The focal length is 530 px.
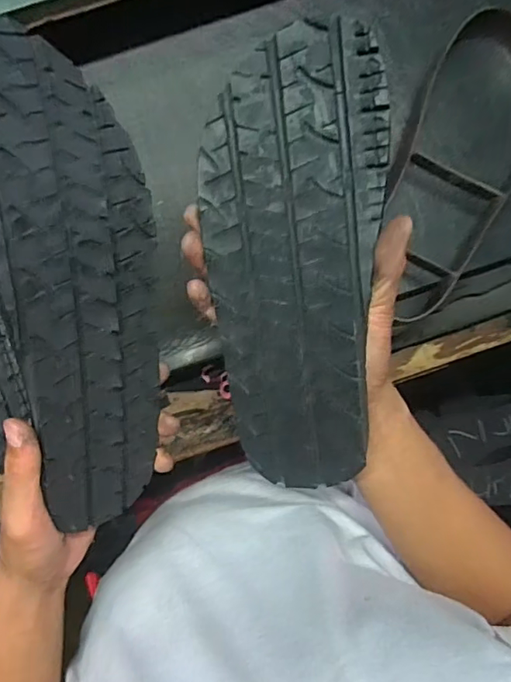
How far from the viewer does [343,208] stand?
32.0 cm

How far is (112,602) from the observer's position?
36.3cm

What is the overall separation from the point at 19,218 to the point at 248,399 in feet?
0.573

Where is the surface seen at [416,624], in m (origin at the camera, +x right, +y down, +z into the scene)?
(0.076, 0.139, 0.247)

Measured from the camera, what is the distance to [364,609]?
26.5 cm

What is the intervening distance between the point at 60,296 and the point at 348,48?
206 millimetres

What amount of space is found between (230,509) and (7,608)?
19.0cm

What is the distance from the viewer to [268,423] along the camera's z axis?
355mm

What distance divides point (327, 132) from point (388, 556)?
1.020ft

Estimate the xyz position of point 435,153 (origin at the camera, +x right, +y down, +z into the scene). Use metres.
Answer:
(0.165, -0.170, 0.537)

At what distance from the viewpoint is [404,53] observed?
54.3cm

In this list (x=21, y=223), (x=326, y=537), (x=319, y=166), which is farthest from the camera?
(x=326, y=537)

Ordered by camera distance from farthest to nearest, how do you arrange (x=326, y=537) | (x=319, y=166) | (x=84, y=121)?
(x=326, y=537), (x=319, y=166), (x=84, y=121)

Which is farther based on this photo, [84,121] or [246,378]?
[246,378]

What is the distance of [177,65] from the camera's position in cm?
51.2

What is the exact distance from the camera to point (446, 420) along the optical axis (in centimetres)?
105.1

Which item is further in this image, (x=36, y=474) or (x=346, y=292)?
(x=346, y=292)

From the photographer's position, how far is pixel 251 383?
1.135ft

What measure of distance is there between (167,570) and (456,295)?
38.2 cm

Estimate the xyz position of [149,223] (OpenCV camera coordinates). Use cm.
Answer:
(-6.6, -6.7, 32.1)

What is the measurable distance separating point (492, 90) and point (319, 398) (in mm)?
360

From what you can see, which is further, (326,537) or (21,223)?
(326,537)

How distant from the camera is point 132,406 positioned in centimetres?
32.6
